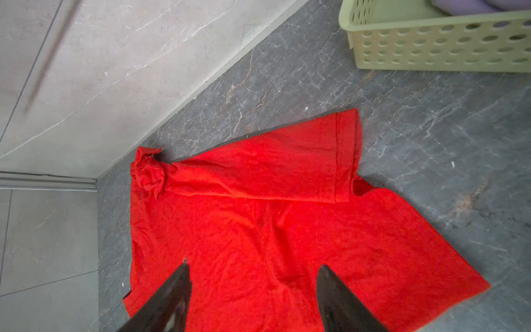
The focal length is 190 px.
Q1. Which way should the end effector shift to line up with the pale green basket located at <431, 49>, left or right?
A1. Right, I think.

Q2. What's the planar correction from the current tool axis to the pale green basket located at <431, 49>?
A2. It's 6.8 inches right and 4.0 inches up.

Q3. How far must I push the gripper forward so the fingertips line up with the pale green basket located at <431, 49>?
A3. 5.7 inches along the approach axis.

